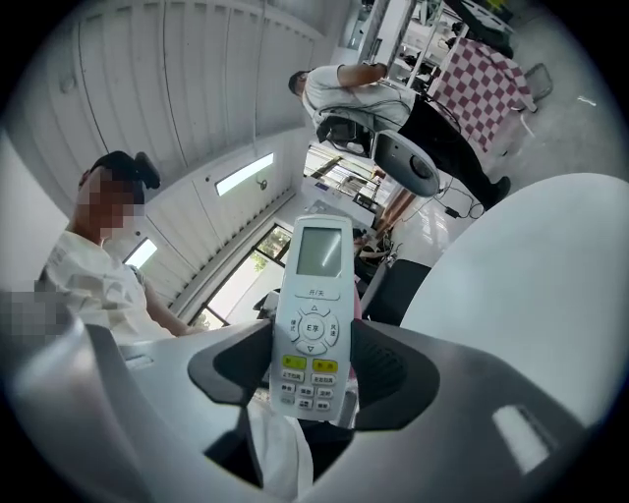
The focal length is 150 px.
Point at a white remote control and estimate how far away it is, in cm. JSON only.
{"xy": [315, 309], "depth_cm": 9.0}
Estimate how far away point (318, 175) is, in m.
4.922
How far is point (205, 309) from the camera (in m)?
2.624
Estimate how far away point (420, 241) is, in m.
1.665
